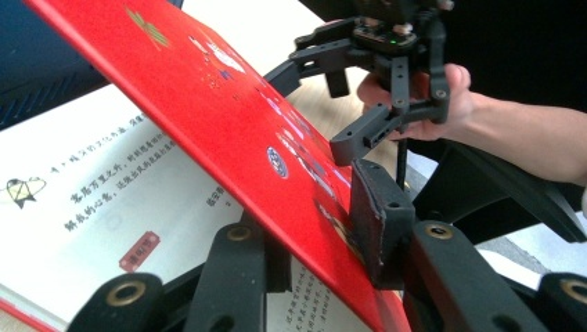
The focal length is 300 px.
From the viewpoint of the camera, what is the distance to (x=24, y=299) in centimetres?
11.5

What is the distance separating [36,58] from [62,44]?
1.4 cm

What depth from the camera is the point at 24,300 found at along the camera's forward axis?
0.115 meters

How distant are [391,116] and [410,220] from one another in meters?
0.120

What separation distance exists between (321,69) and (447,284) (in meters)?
0.212

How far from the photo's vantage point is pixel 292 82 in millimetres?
244

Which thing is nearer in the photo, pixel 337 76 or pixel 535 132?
pixel 337 76

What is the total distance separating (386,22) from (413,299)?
0.208m

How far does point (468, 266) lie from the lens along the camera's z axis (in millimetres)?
57

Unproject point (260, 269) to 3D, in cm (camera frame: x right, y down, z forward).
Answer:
(-0.6, 2.0, 5.9)

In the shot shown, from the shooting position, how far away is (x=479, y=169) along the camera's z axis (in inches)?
14.91

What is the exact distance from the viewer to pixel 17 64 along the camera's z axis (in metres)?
0.124

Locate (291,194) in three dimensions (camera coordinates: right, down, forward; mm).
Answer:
(0, 8, 82)

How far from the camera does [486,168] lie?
1.172 feet

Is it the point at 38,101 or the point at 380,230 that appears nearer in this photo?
the point at 380,230

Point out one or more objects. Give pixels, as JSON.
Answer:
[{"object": "printed pages", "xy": [104, 201]}]

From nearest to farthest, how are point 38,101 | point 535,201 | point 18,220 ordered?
1. point 18,220
2. point 38,101
3. point 535,201

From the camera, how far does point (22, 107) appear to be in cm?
14.3
